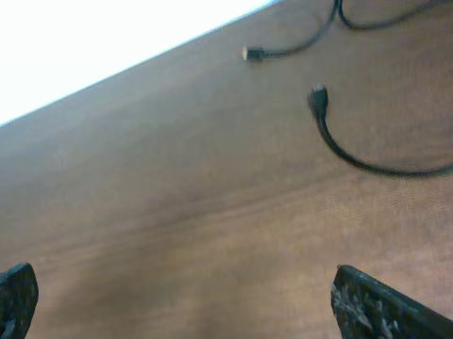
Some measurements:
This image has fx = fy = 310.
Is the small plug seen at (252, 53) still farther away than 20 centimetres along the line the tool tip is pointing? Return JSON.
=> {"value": true}
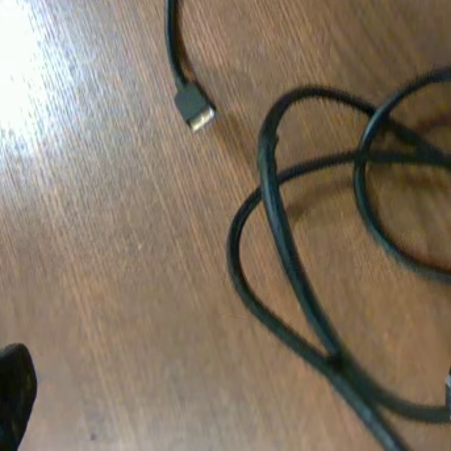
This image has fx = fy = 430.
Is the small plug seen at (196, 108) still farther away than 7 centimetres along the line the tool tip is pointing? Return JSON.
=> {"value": true}
